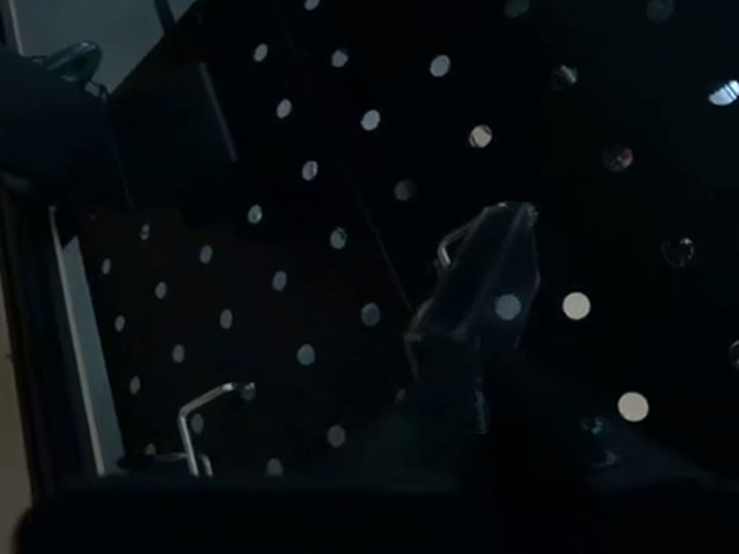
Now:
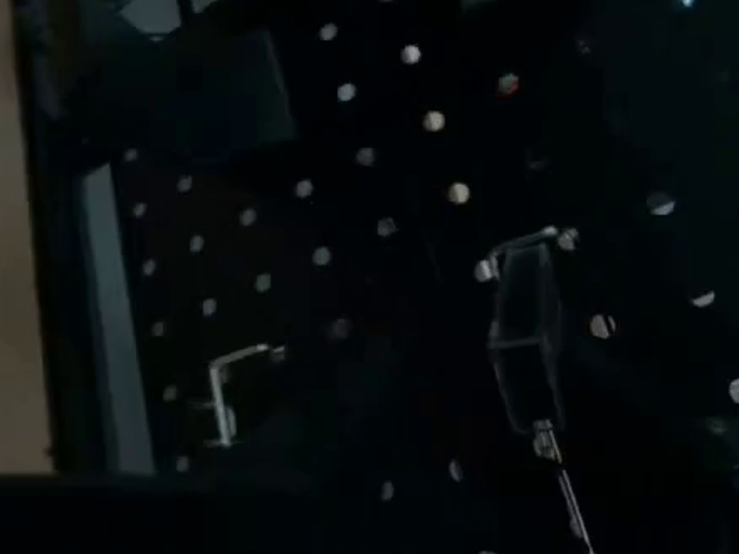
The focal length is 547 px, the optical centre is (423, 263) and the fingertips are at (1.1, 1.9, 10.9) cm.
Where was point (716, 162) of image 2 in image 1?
[675, 97]
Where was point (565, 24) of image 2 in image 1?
out of view
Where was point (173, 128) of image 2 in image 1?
[109, 173]
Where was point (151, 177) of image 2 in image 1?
[113, 231]
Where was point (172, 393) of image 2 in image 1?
[151, 450]
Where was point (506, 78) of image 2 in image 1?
[437, 60]
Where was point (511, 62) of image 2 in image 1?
[442, 44]
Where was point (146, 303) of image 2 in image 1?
[121, 360]
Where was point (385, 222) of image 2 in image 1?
[337, 233]
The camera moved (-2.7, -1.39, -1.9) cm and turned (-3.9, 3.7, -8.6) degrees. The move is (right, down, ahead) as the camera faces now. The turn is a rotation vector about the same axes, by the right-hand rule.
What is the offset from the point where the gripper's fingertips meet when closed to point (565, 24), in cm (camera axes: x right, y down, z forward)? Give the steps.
Match in image 1: out of view, so can't triangulate
Depth ≈ 20.2 cm
Right of the camera = (x - centre x) · depth / focal length = (565 - 423) · 20.2 / 547 = 5.2 cm
Down from the camera = (y - centre y) · depth / focal length = (24 - 263) · 20.2 / 547 = -8.8 cm
Offset = (right, down, depth) - fingertips = (5.2, -8.8, 20.2) - (1.1, 1.9, 10.9) = (4.1, -10.7, 9.3) cm
Between the fingers? no
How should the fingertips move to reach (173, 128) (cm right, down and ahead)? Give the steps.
Match in image 1: (109, 173)
Lens distortion: small
Corrected for the turn = (109, 173) rotated by (3.9, -3.7, 8.6) degrees = (76, 78)
Disparity in x = 76 - 173 = -97 px
Pixels from centre = 76 - 423 = -347 px
Depth = (focal length · move right - pixels from centre · move ahead) / disparity = (547 · (-2.7) - (-347) · (-1.9)) / (-97) = (-1476.9 - 659.3) / (-97) = -2136.2 / (-97) = 22.0 cm
Right of the camera = (x - centre x) · depth / focal length = (173 - 423) · 22.0 / 547 = -10.1 cm
Down from the camera = (y - centre y) · depth / focal length = (128 - 263) · 22.0 / 547 = -5.4 cm
Offset = (right, down, depth) - fingertips = (-10.1, -5.4, 22.0) - (1.1, 1.9, 10.9) = (-11.2, -7.3, 11.1) cm
Between the fingers? no
